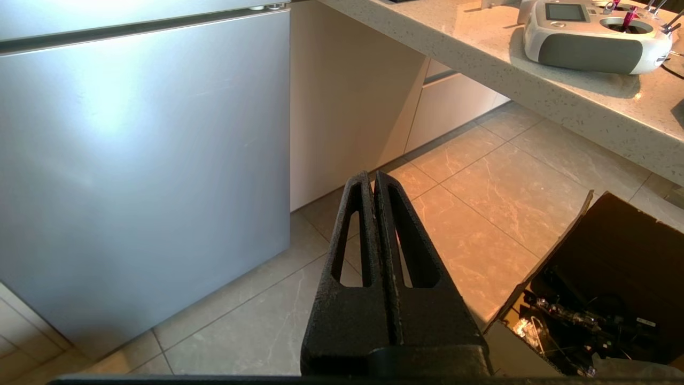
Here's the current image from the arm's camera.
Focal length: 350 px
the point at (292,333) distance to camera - 96.7cm.
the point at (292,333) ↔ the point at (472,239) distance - 71.5cm.
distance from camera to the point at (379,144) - 125.7cm.
